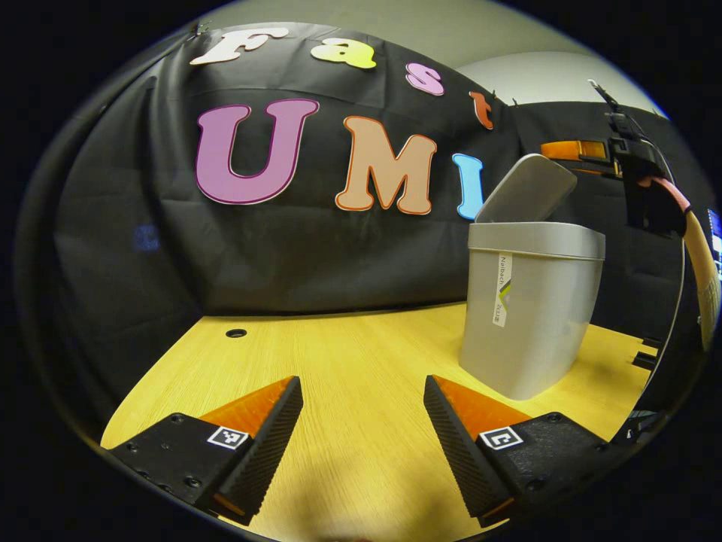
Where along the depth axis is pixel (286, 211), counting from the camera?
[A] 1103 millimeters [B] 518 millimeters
B
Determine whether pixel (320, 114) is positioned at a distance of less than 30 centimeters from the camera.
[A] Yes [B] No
B
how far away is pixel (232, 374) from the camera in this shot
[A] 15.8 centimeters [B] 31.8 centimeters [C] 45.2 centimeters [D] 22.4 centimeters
B
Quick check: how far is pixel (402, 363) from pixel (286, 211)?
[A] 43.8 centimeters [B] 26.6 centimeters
A
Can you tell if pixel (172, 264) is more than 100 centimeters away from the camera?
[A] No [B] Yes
A
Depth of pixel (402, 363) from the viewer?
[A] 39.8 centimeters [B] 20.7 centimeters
A
